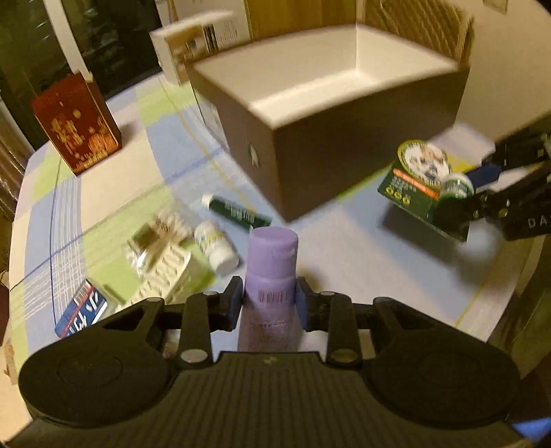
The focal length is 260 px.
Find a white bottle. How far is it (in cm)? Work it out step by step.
Position in the image: (217, 246)
Edge pixels: (203, 254), (229, 240)
Apparent size = sqrt((229 - 203)**2 + (254 - 240)**2) = 30 px
Real size ~ 2.8 cm
Distance from the camera = focal length * real size / apparent size = 260 * 2.8 / 30 = 24.3 cm
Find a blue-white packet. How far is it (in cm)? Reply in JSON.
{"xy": [83, 310], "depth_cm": 19.3}
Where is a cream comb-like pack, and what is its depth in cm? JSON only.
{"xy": [165, 272], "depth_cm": 19.6}
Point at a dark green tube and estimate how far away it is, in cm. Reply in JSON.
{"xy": [238, 212], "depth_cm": 26.6}
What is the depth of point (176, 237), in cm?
25.2
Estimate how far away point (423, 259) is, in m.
0.22
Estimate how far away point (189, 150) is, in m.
0.36
